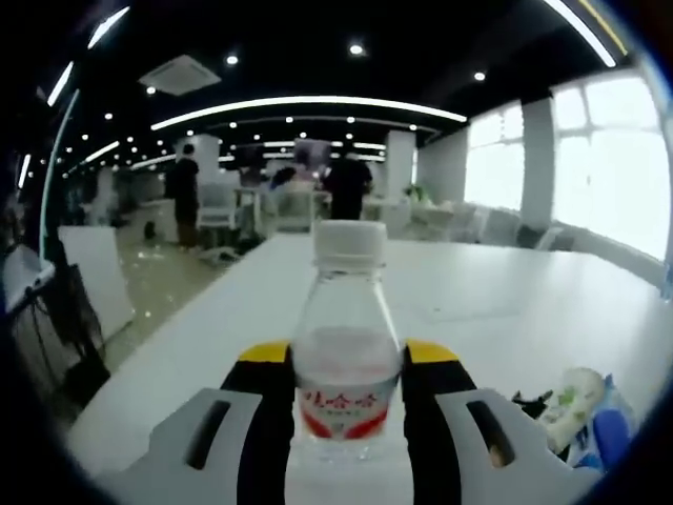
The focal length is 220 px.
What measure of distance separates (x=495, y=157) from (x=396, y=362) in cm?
407.8

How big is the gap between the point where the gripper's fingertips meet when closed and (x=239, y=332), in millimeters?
244

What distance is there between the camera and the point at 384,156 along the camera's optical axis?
16.939 feet

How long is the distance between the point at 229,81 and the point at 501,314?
4145 mm

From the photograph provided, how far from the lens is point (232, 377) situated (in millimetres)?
69

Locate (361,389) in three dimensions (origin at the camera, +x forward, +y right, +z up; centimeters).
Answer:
(8.0, 0.6, -6.0)

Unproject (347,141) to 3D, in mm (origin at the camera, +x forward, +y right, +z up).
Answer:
(5013, 39, 2544)

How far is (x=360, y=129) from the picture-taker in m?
4.98

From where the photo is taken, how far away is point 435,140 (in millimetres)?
5158

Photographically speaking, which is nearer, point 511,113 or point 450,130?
point 511,113

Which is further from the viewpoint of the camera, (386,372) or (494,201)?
(494,201)

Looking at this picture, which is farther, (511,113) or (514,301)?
(511,113)

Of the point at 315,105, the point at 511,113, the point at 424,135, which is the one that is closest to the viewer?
the point at 511,113

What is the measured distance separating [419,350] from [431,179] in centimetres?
608.8

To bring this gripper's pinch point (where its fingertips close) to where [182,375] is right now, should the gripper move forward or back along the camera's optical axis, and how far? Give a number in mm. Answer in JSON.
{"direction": "forward", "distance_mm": 60}

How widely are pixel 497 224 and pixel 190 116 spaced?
18.509 ft

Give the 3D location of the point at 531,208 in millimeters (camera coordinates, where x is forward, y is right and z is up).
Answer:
(2167, 2452, 497)

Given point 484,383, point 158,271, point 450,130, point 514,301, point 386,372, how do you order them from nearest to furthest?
point 386,372, point 484,383, point 514,301, point 158,271, point 450,130

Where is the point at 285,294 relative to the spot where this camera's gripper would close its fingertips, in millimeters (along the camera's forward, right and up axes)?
(303, -118, -44)

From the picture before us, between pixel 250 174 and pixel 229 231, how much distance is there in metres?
1.06

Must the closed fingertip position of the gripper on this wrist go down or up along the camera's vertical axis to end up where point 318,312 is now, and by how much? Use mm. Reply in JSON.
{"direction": "up", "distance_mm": 23}

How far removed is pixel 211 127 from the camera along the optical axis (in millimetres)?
4124

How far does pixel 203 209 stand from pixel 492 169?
4301 mm

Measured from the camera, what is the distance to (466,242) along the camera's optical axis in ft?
7.53

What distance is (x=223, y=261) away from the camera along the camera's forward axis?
98.35 inches

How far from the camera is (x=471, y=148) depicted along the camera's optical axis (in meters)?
3.61

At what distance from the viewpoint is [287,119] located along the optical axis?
14.311 ft
